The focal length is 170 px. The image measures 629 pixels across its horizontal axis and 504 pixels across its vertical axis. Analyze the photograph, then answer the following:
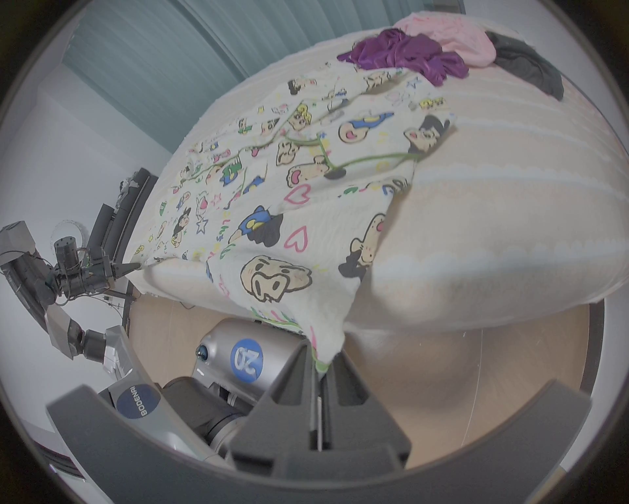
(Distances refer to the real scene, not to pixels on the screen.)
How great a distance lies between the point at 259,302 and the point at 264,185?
13.0 cm

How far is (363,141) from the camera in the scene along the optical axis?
0.431 feet

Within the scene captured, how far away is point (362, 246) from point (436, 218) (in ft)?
0.199

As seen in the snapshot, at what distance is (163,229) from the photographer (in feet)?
0.997

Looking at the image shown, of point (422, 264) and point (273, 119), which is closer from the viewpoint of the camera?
point (422, 264)

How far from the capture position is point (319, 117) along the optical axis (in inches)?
8.04

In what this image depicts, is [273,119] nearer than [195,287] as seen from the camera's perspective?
No

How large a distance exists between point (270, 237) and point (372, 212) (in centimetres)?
8.2

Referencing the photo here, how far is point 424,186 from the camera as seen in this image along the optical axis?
4.50 inches

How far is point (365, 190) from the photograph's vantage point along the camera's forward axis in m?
0.113

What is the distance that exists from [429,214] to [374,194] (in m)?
0.045

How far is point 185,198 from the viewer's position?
0.963ft

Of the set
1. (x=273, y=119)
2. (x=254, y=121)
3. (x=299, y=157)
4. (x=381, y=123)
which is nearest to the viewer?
(x=381, y=123)

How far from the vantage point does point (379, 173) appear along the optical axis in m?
0.126

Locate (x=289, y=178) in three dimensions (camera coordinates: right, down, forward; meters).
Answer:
(-0.024, -0.073, 0.159)

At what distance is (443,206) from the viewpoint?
104mm

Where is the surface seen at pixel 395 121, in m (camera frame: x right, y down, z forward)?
(0.075, -0.120, 0.122)

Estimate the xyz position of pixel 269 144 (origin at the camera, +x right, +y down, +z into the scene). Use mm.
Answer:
(-65, -154, 215)

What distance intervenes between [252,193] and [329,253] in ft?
0.404

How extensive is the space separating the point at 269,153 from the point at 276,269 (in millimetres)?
177

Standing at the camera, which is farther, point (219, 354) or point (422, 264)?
point (219, 354)

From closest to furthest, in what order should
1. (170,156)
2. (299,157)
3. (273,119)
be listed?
(299,157), (273,119), (170,156)

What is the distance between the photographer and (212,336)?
0.382 m
